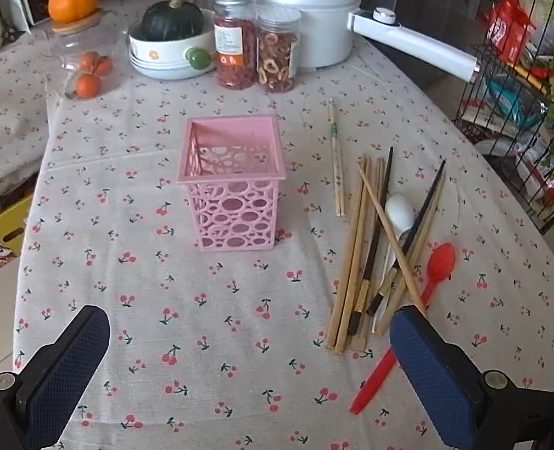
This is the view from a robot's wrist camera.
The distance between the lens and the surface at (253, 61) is 44.9 cm.
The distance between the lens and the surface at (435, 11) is 75.3 cm.
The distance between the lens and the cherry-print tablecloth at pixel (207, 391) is 23.5 cm.
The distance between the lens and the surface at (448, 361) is 7.7 cm.
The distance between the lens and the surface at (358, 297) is 28.2 cm.
